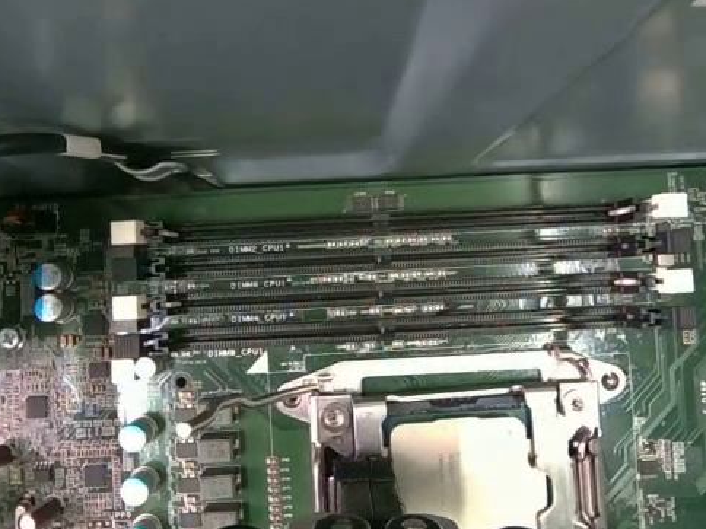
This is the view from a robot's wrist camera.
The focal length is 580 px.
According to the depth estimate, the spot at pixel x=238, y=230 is 169 millimetres from the camera.
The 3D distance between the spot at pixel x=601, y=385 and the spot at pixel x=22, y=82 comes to 165 millimetres.
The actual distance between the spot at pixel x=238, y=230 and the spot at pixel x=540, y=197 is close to 90 millimetres.
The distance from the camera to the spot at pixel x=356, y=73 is 97 millimetres.
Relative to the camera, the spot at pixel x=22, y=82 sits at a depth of 93 millimetres.
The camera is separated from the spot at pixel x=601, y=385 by 173 millimetres.
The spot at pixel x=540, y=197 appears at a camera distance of 173 millimetres.
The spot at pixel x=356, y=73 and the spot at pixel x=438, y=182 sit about 80 millimetres from each other.
